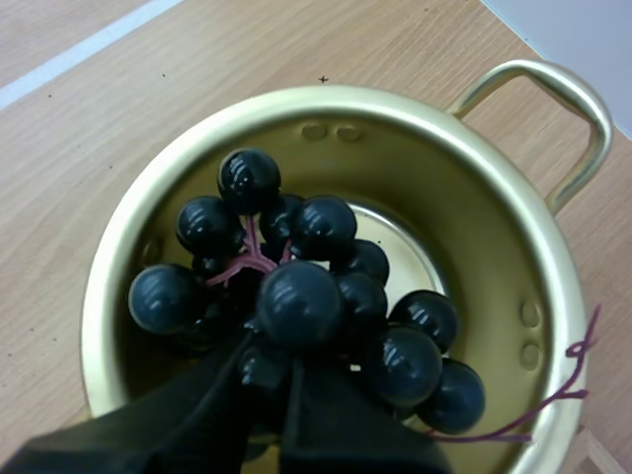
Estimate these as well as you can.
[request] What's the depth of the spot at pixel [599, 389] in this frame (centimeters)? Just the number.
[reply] 18.9
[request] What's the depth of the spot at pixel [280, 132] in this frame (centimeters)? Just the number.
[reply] 14.9
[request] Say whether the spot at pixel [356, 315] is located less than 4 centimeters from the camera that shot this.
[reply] no
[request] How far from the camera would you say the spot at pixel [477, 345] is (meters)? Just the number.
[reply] 0.162
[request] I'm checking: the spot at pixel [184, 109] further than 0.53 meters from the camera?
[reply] no
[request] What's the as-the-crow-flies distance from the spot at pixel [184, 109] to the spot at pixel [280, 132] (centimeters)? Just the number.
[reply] 10.1
